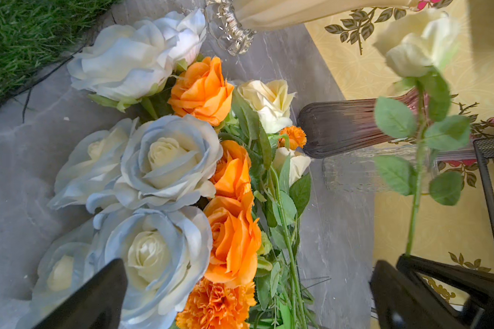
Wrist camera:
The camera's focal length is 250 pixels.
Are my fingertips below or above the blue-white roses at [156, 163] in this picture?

In the picture, the fingertips are below the blue-white roses at [156, 163].

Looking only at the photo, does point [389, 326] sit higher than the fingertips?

No.

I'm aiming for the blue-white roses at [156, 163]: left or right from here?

With respect to the fingers, the blue-white roses at [156, 163] is located on the left.

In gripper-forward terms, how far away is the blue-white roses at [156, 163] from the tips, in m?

For the fingertips to be even with the blue-white roses at [156, 163], the arm must advance 0.085 meters.

